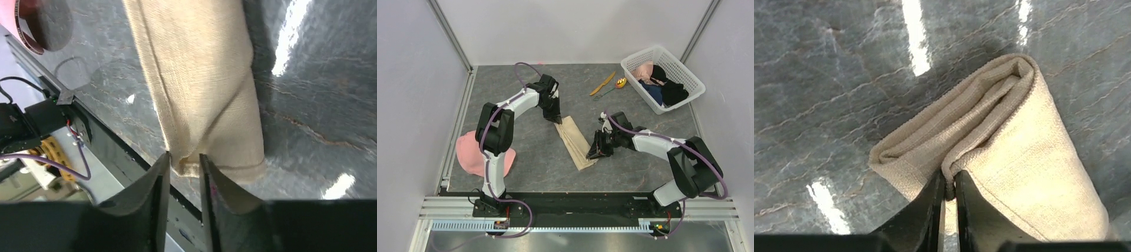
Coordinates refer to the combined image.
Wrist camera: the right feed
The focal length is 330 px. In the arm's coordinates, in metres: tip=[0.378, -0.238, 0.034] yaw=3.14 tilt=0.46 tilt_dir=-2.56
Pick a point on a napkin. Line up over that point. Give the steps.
Napkin: at (1032, 151)
Going straight down, the gripper lands at: (950, 176)
Error right in the image ≈ 0.050 m
Error up in the image ≈ -0.006 m (measured parallel to the ground, though from here the point appears above the landing spot)
Image right, in the arm's axes = (cos(yaw), sin(yaw)) = (cos(3.14), sin(3.14)) = (-1.000, 0.002)
Image up, in the arm's axes = (-sin(yaw), cos(yaw)) = (-0.002, -1.000)
Move = error right * image right + error up * image up = 0.050 * (-1.000, 0.002) + (-0.006) * (-0.002, -1.000) = (-0.050, 0.006) m
Target = tip + move = (0.378, -0.238) + (-0.050, 0.006) = (0.328, -0.232) m
Distance to move = sqrt((-0.050)^2 + 0.006^2) = 0.050 m
Lined up before moving (within 0.02 m)? 0.050 >= 0.02, so no
